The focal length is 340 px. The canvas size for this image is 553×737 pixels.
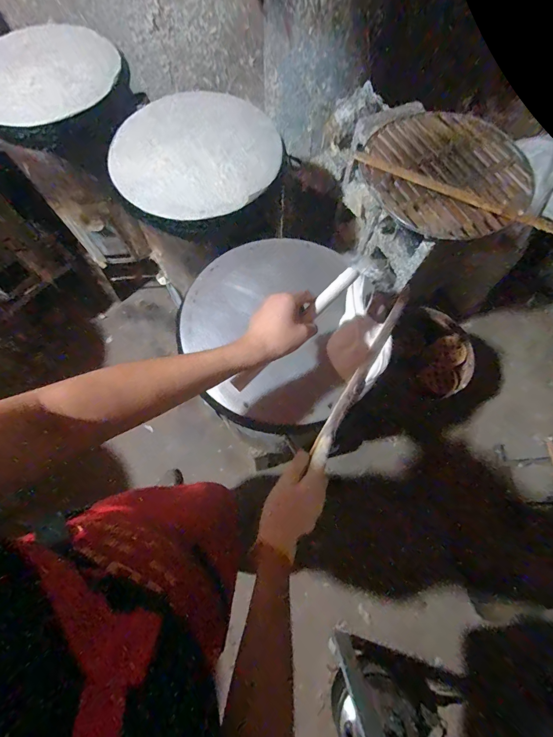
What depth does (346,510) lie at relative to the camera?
1.373m

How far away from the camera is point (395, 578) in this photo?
1177mm

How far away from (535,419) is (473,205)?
1.138m

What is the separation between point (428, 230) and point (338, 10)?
588 mm

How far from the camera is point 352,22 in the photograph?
82.3 centimetres

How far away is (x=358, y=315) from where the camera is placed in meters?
0.596

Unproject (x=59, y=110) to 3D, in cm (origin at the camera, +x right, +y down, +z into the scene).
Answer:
(-49.0, -58.4, 76.0)

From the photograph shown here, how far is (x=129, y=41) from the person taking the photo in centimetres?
117.3

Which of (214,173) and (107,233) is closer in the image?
(214,173)

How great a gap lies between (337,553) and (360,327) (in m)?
1.073

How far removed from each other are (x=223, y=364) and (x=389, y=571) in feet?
3.932

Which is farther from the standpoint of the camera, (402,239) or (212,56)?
(212,56)

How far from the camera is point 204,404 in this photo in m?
1.323

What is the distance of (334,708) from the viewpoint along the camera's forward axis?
102.1 centimetres

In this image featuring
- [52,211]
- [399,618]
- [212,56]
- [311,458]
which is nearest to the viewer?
[311,458]

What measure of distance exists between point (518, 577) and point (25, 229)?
1822mm

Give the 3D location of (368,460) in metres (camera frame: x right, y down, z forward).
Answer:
(0.379, 0.377, 1.376)

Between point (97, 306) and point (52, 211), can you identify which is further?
point (97, 306)

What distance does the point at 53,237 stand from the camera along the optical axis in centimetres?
108.7

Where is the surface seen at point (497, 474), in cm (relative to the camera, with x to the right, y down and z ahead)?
(84.8, 40.8, 128.8)

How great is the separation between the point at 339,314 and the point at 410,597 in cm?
105.5

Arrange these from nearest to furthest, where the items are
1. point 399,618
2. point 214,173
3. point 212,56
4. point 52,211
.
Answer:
point 214,173 → point 52,211 → point 399,618 → point 212,56

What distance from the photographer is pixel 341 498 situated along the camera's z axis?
1.384 metres
